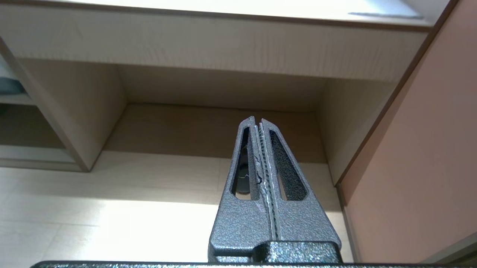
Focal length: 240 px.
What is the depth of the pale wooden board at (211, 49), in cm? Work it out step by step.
Real size ≈ 13.2 cm
Edge pixels: (210, 69), (213, 17)
Size in the image = √((213 − 210)² + (69 − 17)²) = 52 px
Distance = focal length × real size ÷ size in the image = 240 × 13.2 ÷ 52 = 60.9 cm
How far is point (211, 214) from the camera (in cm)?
99.3
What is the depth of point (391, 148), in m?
0.747
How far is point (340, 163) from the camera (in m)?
1.072
